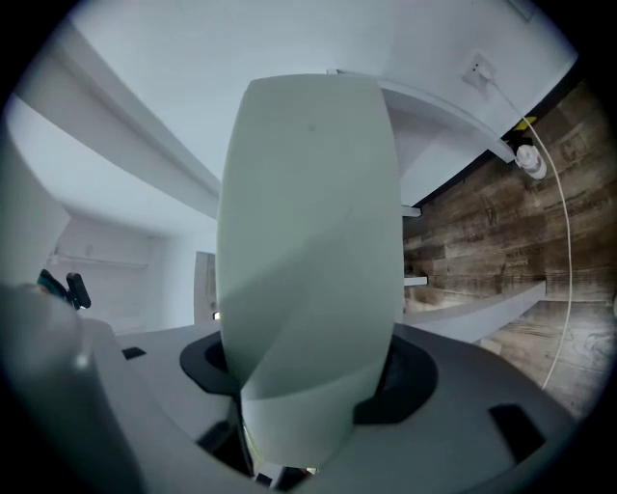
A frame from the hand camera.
When you look at this picture and think about how far things are from the camera, which would you say is nearer, the surface at (x=213, y=140) or the surface at (x=412, y=131)? Answer in a sentence.

Looking at the surface at (x=213, y=140) and the surface at (x=412, y=131), the camera sits closer to the surface at (x=412, y=131).

When you look at this picture and think about how far things are from the camera, which would you say is nearer, the surface at (x=221, y=299) or the surface at (x=197, y=181)? Answer in a sentence.

Looking at the surface at (x=221, y=299) and the surface at (x=197, y=181), the camera sits closer to the surface at (x=221, y=299).

When you look at this picture and think about how far things are from the camera, which would you say is nearer, the surface at (x=206, y=205) or the surface at (x=191, y=193)? Answer in a sentence.

Looking at the surface at (x=206, y=205) and the surface at (x=191, y=193), the camera sits closer to the surface at (x=191, y=193).

So is the surface at (x=213, y=173) further from the camera than 400 millimeters, would you say? (Y/N)

Y.

From the surface at (x=412, y=131), how far is the surface at (x=206, y=205)? Answer in a sentence.

The Euclidean distance from the surface at (x=412, y=131) to the surface at (x=206, y=205) measures 1086 millimeters.

